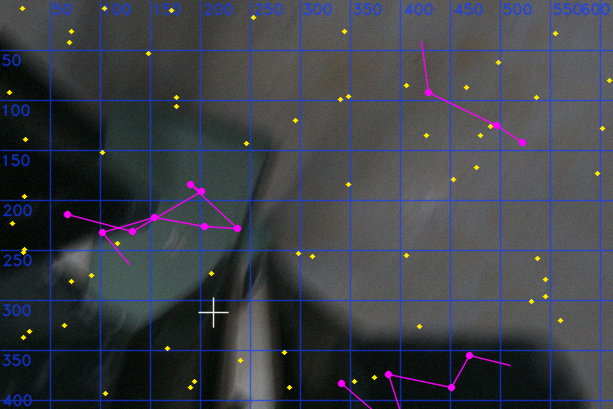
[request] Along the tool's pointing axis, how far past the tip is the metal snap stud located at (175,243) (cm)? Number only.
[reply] 1.7
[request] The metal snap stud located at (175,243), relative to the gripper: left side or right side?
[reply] left
